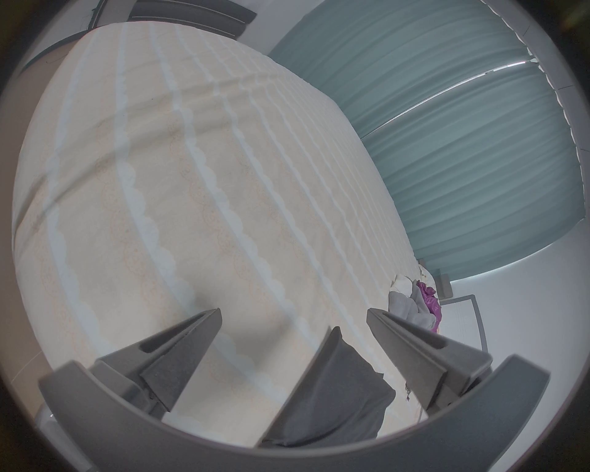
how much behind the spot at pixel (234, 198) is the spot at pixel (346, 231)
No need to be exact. ~16cm
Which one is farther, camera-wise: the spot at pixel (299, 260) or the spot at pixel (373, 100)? the spot at pixel (373, 100)
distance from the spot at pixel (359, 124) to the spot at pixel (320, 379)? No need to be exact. ~168cm
